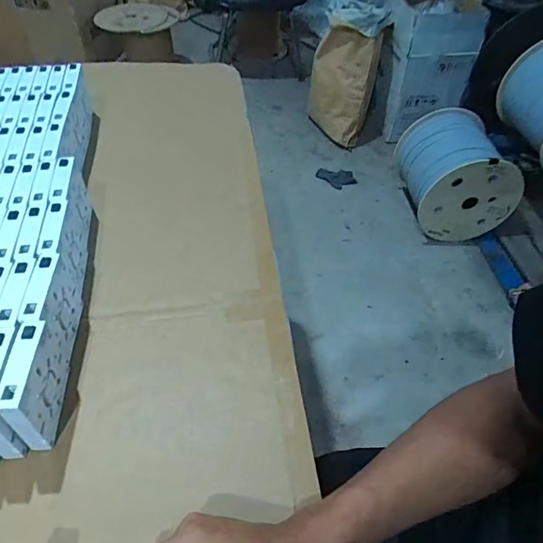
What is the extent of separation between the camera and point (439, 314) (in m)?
1.431

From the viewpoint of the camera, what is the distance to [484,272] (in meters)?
1.568

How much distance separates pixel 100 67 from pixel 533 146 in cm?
166.3

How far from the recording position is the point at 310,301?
1.452m

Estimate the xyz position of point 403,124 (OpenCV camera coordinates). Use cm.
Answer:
(57.7, -64.3, 200.6)

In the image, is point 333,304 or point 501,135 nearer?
point 333,304

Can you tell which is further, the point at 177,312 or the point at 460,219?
the point at 460,219

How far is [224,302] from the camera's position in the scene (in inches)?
20.98

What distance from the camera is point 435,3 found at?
1956 millimetres

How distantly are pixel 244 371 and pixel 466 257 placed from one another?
1347mm

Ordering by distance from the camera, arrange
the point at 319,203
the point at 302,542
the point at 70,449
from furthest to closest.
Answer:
the point at 319,203 → the point at 70,449 → the point at 302,542

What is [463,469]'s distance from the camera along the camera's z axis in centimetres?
37.0

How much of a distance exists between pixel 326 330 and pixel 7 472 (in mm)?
1050

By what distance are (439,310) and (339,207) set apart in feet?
1.840

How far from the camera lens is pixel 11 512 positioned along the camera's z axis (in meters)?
0.391

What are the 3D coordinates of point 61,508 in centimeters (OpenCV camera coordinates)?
(-18.0, 20.3, 39.4)

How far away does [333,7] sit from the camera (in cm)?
197.4

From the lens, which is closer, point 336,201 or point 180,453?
point 180,453

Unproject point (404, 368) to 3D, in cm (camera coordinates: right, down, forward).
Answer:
(37.7, 27.3, 129.9)

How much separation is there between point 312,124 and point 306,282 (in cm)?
86.7

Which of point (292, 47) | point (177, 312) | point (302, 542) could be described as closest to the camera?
point (302, 542)

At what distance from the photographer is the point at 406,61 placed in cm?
189.4

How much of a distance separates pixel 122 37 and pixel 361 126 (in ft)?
3.754
